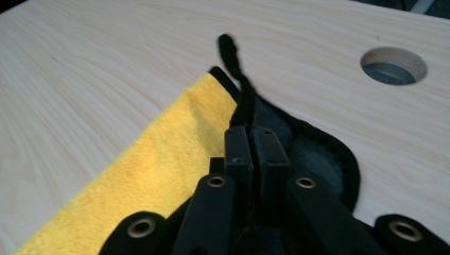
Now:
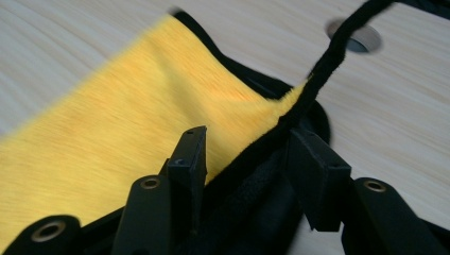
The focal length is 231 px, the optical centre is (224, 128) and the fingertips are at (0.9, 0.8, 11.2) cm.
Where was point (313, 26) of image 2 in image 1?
[348, 60]
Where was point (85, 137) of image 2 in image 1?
[142, 179]
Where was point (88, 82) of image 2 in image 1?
[144, 133]
